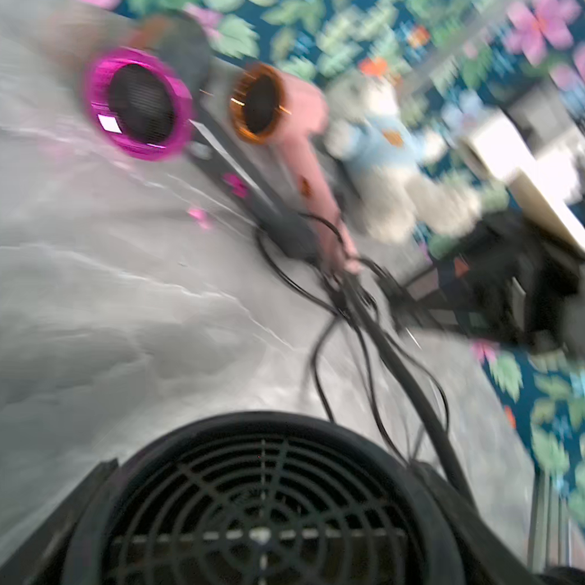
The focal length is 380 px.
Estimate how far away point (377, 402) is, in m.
0.397
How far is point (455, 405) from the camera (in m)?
0.535
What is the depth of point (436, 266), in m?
0.240
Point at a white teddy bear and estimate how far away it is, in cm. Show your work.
Pixel: (369, 141)
Opposite edges: (338, 78), (431, 231)
Size in the image = √((431 - 338)² + (231 - 78)²) = 179 px
True size ≈ 27.3 cm
Depth = focal length · true size / size in the image = 380 · 27.3 / 179 = 58.0 cm
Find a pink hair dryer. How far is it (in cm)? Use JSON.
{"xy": [275, 105], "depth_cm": 40.0}
